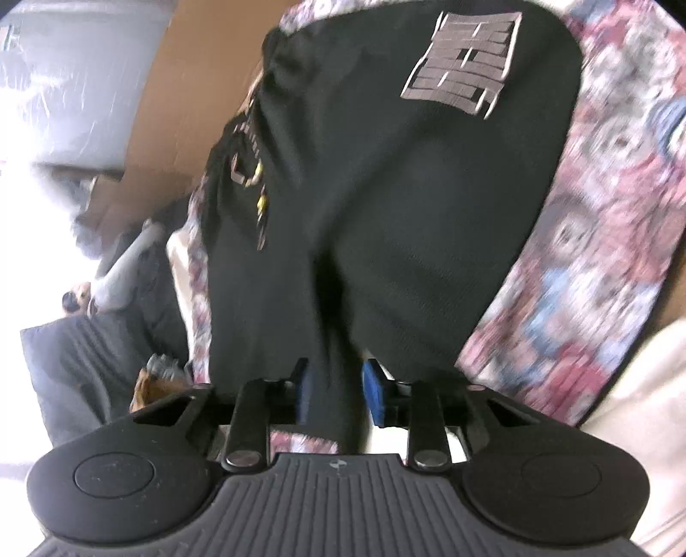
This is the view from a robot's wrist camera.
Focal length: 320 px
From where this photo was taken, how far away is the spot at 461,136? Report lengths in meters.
0.172 meters
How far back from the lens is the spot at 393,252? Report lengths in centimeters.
20.8 centimeters
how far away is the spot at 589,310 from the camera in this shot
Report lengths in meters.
0.110 meters
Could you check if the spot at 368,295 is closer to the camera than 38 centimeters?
yes
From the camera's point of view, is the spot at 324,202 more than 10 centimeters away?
yes
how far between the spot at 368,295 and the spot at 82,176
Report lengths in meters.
0.841 meters
